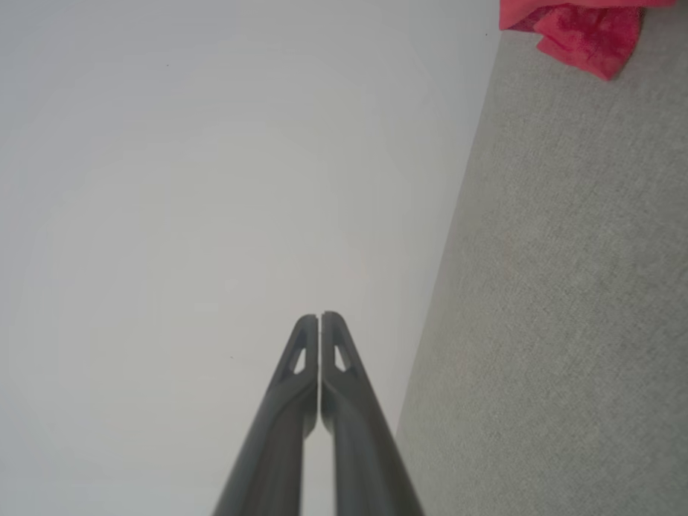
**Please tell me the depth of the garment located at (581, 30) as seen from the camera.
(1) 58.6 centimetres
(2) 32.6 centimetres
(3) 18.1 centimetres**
3

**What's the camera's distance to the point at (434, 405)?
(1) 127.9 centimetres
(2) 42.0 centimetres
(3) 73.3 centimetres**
2

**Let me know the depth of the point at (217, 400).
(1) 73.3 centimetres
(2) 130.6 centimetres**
1

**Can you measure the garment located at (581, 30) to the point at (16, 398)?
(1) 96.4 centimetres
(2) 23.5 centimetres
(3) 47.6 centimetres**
1

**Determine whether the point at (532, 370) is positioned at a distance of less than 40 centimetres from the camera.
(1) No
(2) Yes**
2

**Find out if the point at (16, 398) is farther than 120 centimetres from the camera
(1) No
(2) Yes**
1

